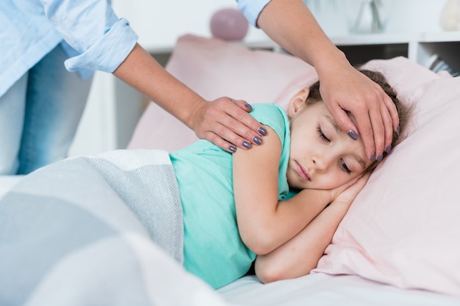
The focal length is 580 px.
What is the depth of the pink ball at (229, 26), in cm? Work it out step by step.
Endpoints: (209, 24), (248, 24)
Actual size ≈ 15.5 cm
Apparent size = 248 - 209 = 39 px
Depth = focal length * actual size / apparent size = 580 * 15.5 / 39 = 230.5 cm
